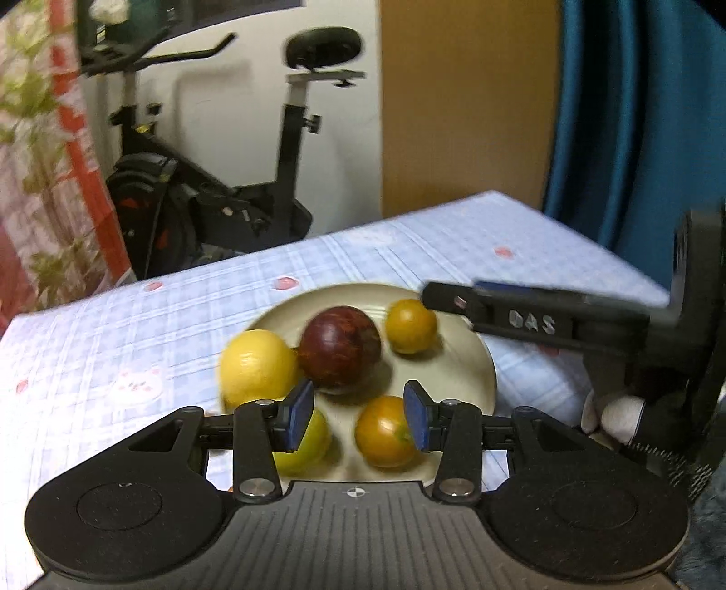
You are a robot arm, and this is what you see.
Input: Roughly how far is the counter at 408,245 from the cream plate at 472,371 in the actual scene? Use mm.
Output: 209mm
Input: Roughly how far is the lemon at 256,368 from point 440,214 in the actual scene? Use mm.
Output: 373mm
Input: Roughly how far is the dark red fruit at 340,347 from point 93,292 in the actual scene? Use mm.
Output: 969mm
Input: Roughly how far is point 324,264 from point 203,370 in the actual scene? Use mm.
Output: 179mm
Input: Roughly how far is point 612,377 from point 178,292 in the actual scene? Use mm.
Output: 402mm
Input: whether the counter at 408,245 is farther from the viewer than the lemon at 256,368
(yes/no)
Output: yes
